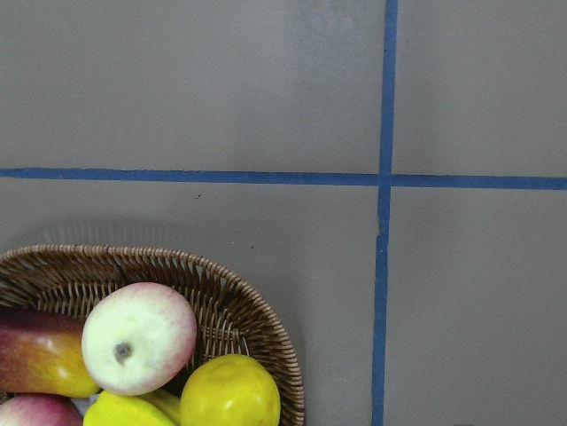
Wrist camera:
Question: Between point 321,179 and point 305,261, how far is it?
a. 0.033 m b. 0.071 m c. 0.015 m
Answer: b

Question: Camera-to-point 376,386 range?
a. 0.621 m b. 0.341 m
Answer: b

Question: In this picture, how far from the camera is point 232,169?
a. 0.181 m b. 0.092 m c. 0.699 m d. 0.355 m
Answer: d

Question: Work out how far point 219,165 is from the camera's viewpoint.
a. 0.650 m b. 1.184 m c. 0.357 m d. 0.196 m
Answer: c

Question: Distance, point 364,184 to point 376,386?
a. 0.169 m b. 0.280 m
Answer: a

Question: From where this photo was taken, how far away is point 305,261?
a. 0.516 m b. 0.348 m
Answer: b

